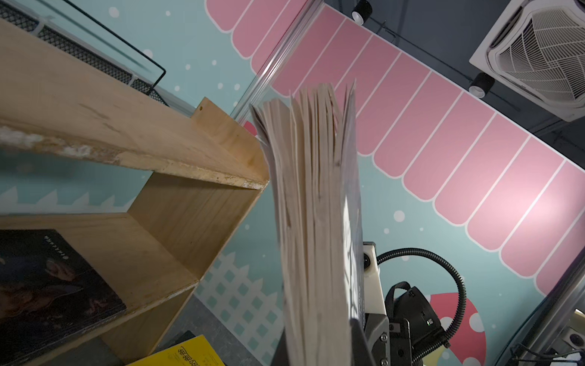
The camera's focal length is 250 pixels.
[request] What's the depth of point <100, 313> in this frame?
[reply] Around 309 millimeters
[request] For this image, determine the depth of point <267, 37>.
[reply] Around 780 millimeters
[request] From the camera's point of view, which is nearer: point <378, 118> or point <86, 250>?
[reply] Point <86, 250>
